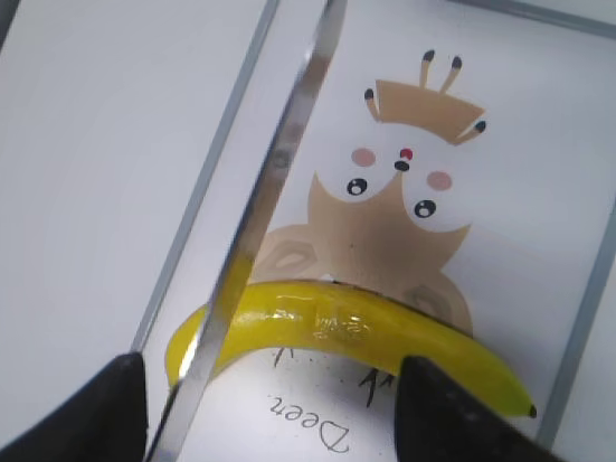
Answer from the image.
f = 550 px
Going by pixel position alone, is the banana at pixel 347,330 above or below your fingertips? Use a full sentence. The banana at pixel 347,330 appears above the fingertips in the shot.
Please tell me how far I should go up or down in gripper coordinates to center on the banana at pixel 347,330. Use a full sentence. It's 5.9cm down in the gripper's frame.
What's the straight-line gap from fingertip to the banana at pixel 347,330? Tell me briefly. Distance from the fingertips to the banana at pixel 347,330: 15.9cm.
